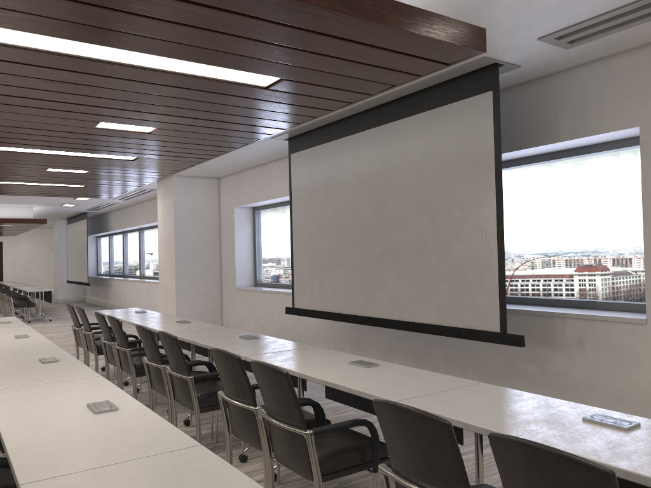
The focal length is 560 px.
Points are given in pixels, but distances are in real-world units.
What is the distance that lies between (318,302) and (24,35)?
4.55 m

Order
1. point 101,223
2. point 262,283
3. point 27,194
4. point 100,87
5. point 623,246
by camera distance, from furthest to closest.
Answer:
point 101,223 → point 262,283 → point 27,194 → point 623,246 → point 100,87

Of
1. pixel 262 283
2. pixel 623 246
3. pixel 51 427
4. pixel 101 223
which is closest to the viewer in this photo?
pixel 51 427

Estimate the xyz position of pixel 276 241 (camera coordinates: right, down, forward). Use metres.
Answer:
(-0.82, -0.04, 9.53)

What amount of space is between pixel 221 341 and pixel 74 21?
2.71m

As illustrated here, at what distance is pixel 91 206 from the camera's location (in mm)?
15324

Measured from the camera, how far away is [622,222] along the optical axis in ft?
15.4

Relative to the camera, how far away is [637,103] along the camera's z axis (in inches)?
165

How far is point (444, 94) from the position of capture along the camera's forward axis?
4.92 meters

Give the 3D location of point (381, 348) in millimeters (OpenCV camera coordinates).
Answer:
(662, 1228, 6636)

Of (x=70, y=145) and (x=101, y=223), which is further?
(x=101, y=223)

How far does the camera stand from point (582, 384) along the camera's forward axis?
4.56m

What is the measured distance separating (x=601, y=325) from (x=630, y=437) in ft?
8.83

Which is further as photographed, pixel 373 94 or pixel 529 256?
pixel 529 256

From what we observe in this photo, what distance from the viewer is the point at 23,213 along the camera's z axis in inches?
581

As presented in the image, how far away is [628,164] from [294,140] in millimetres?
3768

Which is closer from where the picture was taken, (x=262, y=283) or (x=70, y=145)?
(x=70, y=145)

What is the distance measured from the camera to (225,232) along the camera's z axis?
403 inches

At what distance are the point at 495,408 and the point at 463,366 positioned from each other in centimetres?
332

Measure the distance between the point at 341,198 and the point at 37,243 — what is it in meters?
21.4

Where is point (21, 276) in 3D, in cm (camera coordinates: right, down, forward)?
(-1256, 132, 2333)

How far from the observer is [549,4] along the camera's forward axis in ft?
11.2

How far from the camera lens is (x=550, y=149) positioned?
16.5ft
